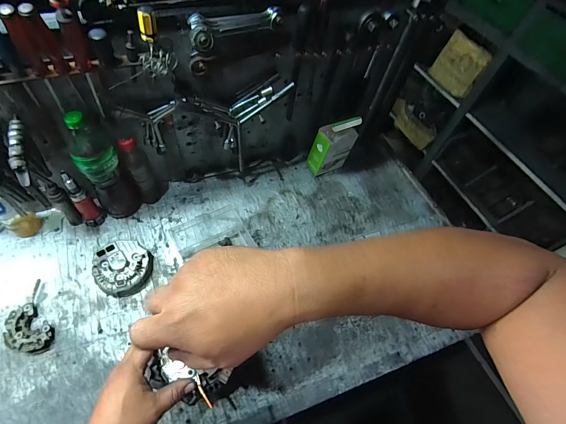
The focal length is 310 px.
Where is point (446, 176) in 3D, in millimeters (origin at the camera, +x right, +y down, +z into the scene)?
(801, -174, 1620)

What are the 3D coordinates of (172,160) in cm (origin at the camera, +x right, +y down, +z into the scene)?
(-26.3, -11.9, 72.4)

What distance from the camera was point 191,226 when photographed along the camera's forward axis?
0.725 meters

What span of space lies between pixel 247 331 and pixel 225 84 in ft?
1.736

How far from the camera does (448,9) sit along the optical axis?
4.504 feet

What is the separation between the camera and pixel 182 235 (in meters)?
0.710

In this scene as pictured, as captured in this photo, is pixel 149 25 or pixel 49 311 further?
pixel 49 311

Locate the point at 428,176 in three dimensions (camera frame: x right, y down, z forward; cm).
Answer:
(77.3, -18.4, 175.5)

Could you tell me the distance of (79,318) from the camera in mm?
586

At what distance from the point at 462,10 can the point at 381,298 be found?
150.3 cm

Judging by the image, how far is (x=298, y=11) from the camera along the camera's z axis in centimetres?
55.3

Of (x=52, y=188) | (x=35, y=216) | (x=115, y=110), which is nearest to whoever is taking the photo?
(x=115, y=110)

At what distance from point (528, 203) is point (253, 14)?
55.37 inches

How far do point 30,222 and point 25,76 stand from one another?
15.02 inches

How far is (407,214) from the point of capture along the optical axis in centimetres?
82.7

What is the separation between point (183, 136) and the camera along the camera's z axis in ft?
2.277

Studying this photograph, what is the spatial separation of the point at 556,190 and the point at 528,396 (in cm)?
133.9

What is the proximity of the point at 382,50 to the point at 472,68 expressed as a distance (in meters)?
0.933

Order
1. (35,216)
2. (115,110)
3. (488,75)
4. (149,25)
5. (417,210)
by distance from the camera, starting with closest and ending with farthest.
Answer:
1. (149,25)
2. (115,110)
3. (35,216)
4. (417,210)
5. (488,75)

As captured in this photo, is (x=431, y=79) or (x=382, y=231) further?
(x=431, y=79)

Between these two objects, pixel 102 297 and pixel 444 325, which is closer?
pixel 444 325

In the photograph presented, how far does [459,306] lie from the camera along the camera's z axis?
266mm

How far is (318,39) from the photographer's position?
0.610m
